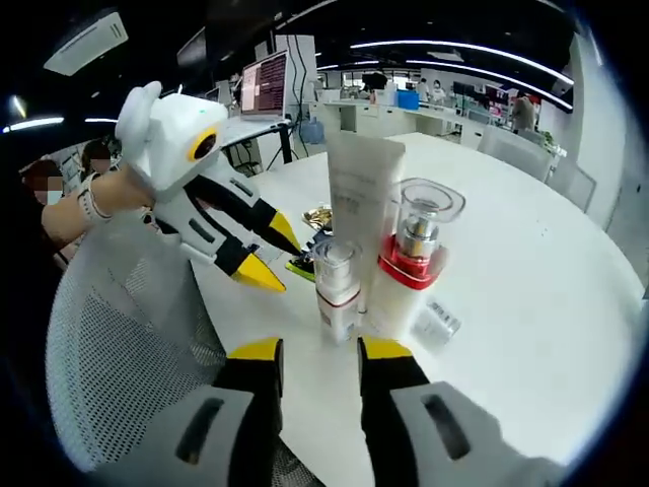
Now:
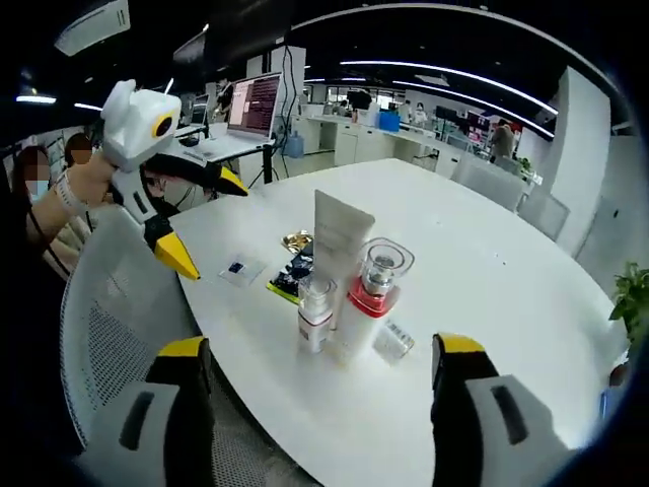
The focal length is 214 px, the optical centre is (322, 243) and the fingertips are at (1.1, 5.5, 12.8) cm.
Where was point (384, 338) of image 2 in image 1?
[425, 320]
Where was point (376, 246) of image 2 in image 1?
[411, 186]
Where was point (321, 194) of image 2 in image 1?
[336, 134]
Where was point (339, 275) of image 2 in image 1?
[364, 236]
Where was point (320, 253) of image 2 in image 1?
[340, 211]
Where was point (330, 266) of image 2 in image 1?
[351, 225]
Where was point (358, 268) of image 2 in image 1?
[389, 224]
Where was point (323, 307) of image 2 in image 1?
[347, 281]
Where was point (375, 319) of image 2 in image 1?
[417, 291]
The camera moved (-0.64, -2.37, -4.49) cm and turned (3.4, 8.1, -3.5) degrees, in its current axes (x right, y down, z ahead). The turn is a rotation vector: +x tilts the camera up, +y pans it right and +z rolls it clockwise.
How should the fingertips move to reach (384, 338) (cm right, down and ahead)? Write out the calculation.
In image 1: (425, 320)
Lens distortion: too large to triangulate
Estimated depth ≈ 24.5 cm
Right of the camera ≈ 7.9 cm
Down from the camera ≈ 12.1 cm
From the fingertips = (right, down, depth) − fingertips = (7.9, 12.1, 24.5) − (1.1, 5.5, 12.8) = (6.8, 6.6, 11.7) cm
If I closed now, would that point be between the fingertips? no
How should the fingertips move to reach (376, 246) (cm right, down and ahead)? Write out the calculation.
In image 1: (411, 186)
Lens distortion: small
Without the rotation = (411, 186) rotated by (-3.4, -8.1, 3.5) degrees = (379, 206)
Parallax in y = 206 − 246 = -40 px
Pixels from centre = 206 − 243 = -37 px
Depth = (focal length × move down − pixels from centre × move ahead) / parallax = (214 × (-2.37) − (-37) × (-4.49)) / (-40) = (-507.18 − 166.13) / (-40) = -673.31 / (-40) = 16.8 cm
Right of the camera = (x − centre x) × depth / focal length = (376 − 322) × 16.8 / 214 = 4.2 cm
Down from the camera = (y − centre y) × depth / focal length = (246 − 243) × 16.8 / 214 = 0.2 cm
From the fingertips = (right, down, depth) − fingertips = (4.2, 0.2, 16.8) − (1.1, 5.5, 12.8) = (3.1, -5.3, 4.0) cm
If I closed now, would that point be between the fingertips? no
